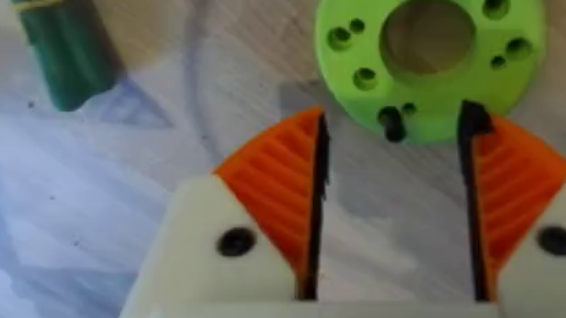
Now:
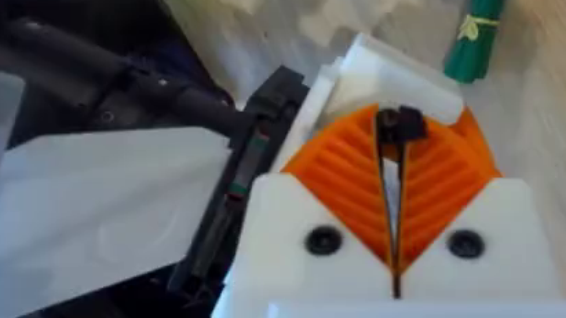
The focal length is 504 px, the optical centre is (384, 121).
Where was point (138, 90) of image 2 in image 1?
out of view
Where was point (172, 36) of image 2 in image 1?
out of view
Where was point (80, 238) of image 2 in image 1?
out of view
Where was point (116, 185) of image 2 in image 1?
out of view
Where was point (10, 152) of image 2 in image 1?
out of view
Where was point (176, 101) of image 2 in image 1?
out of view
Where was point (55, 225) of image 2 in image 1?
out of view
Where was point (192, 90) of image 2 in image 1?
out of view
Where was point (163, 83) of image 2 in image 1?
out of view
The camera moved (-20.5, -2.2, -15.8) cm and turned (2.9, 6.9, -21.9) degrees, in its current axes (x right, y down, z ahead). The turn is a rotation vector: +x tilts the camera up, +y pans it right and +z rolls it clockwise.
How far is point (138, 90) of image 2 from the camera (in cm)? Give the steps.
In image 1: out of view, so can't triangulate
Depth ≈ 21.5 cm
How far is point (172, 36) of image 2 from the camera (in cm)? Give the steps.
In image 1: out of view, so can't triangulate
Depth ≈ 38.0 cm
